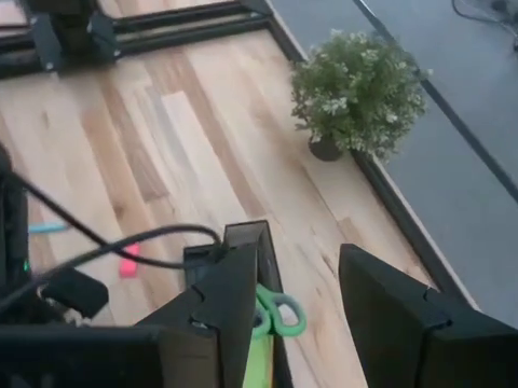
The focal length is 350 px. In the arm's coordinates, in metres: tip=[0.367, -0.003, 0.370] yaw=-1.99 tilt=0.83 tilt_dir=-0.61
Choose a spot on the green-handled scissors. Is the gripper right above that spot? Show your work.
Green-handled scissors: pixel (270, 300)
Going straight down, the gripper lands at: (212, 338)
Gap right in the picture ≈ 0.052 m
Gap up in the picture ≈ 0.032 m
Picture right, in the arm's axes = (cos(yaw), sin(yaw)) = (cos(-1.99), sin(-1.99)) = (-0.407, -0.913)
Picture up, in the arm's axes = (-sin(yaw), cos(yaw)) = (0.913, -0.407)
Move = gap right * picture right + gap up * picture up = 0.052 * (-0.407, -0.913) + 0.032 * (0.913, -0.407) = (0.008, -0.060) m
Target = tip + move = (0.367, -0.003) + (0.008, -0.060) = (0.375, -0.063) m
Length of the move = sqrt(0.008^2 + (-0.060)^2) = 0.061 m
Lined up (within 0.02 m)? 0.061 >= 0.02, so no
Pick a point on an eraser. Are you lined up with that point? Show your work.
Eraser: pixel (128, 265)
Going straight down, the gripper lands at: (212, 338)
Gap right in the picture ≈ -0.117 m
Gap up in the picture ≈ 0.088 m
Picture right, in the arm's axes = (cos(yaw), sin(yaw)) = (cos(-1.99), sin(-1.99)) = (-0.407, -0.913)
Picture up, in the arm's axes = (-sin(yaw), cos(yaw)) = (0.913, -0.407)
Move = gap right * picture right + gap up * picture up = -0.117 * (-0.407, -0.913) + 0.088 * (0.913, -0.407) = (0.128, 0.071) m
Target = tip + move = (0.367, -0.003) + (0.128, 0.071) = (0.495, 0.068) m
Length of the move = sqrt(0.128^2 + 0.071^2) = 0.146 m
Lined up (within 0.02 m)? 0.146 >= 0.02, so no
